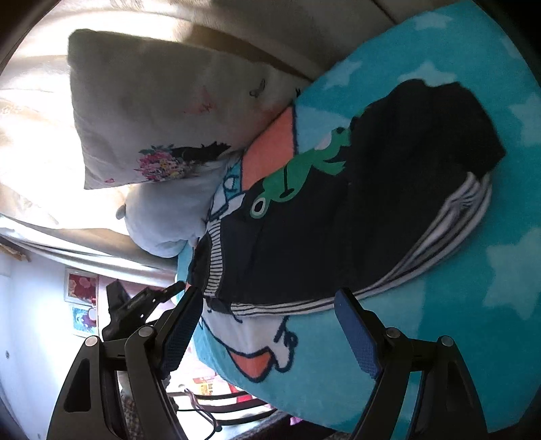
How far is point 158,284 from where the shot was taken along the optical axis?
148.7 cm

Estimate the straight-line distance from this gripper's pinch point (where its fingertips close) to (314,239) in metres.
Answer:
0.070

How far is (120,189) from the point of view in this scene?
0.451 metres

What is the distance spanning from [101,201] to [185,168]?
0.335 m

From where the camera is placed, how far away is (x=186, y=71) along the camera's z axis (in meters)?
0.161

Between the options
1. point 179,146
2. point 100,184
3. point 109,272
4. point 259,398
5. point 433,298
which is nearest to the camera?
point 433,298

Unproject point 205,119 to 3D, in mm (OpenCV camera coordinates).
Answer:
(-78, -143, 226)

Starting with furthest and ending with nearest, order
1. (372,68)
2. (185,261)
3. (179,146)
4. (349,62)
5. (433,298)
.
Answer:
1. (185,261)
2. (179,146)
3. (349,62)
4. (372,68)
5. (433,298)

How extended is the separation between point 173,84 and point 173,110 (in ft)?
0.112

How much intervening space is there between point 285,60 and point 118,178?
1.072ft

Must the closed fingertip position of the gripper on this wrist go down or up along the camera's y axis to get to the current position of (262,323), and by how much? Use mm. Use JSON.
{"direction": "down", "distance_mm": 67}

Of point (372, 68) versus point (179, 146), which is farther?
point (179, 146)

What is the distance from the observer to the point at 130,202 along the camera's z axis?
0.434 metres

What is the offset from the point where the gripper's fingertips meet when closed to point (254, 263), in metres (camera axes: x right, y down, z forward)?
(-0.017, -0.001, 0.114)

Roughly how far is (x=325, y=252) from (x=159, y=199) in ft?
1.200

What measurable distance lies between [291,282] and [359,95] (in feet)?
0.656

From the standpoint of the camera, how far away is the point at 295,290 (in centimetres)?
18.8

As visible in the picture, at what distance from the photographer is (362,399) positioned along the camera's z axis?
11.0 centimetres

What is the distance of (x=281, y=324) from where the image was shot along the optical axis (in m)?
0.201

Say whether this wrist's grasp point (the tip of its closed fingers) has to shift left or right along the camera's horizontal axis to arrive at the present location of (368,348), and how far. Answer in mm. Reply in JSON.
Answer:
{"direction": "right", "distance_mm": 40}

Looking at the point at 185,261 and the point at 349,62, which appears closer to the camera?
the point at 349,62

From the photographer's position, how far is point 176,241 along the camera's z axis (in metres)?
0.532

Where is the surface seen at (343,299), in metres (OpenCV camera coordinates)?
(0.040, 0.035, 0.101)

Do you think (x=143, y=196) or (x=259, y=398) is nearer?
(x=259, y=398)

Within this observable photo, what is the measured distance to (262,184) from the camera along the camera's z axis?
0.254m

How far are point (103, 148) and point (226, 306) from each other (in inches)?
11.35

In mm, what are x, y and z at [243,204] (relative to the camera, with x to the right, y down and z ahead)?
(-33, -38, 282)
